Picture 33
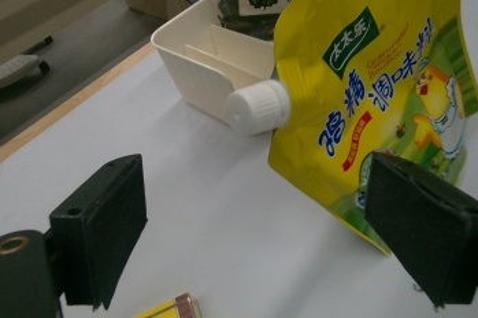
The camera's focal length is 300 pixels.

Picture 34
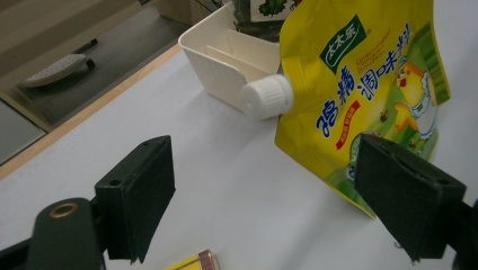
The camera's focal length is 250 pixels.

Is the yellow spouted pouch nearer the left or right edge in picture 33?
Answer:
Right.
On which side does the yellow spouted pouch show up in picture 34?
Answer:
Right.
